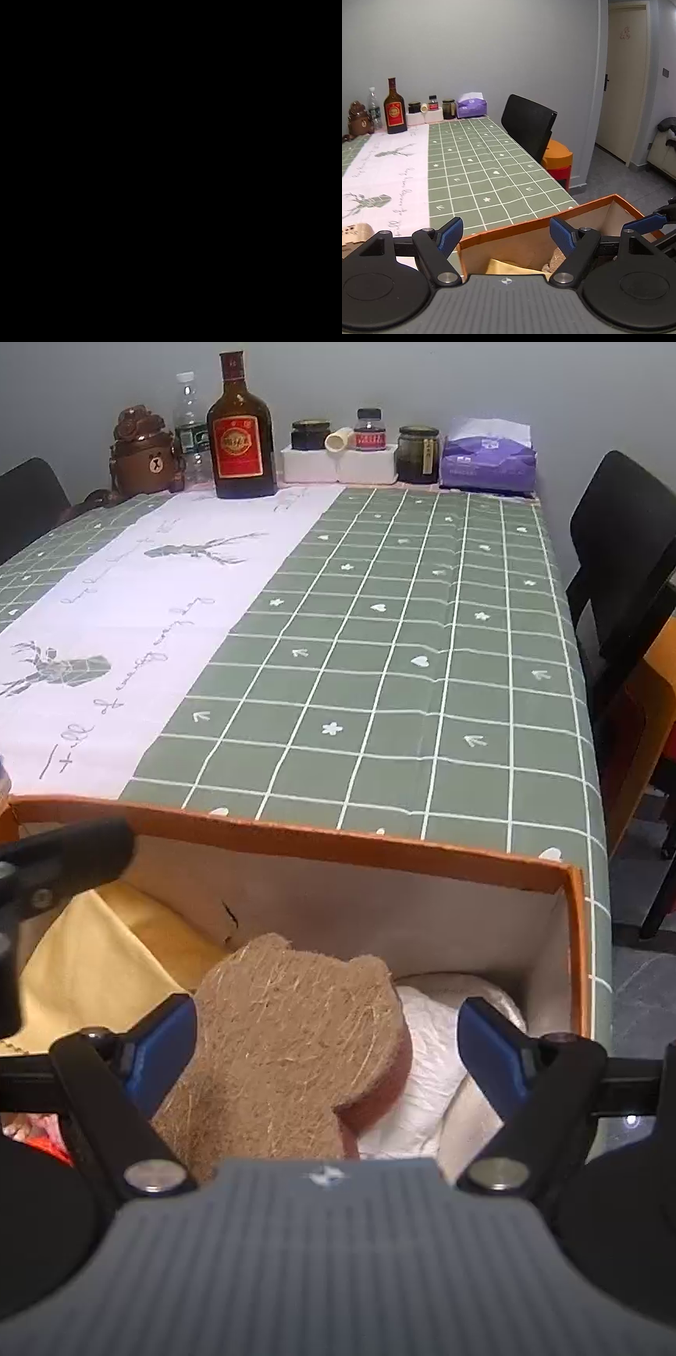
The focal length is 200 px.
1. What's nearer the camera in this picture, the point at 626,151 or the worktop @ 492,166?
The worktop @ 492,166.
2. Find the distance between the point at 455,86 and the camera.
Around 92.2 centimetres.
3. Check if the point at 425,120 is closer to camera than the point at 437,309.
No.
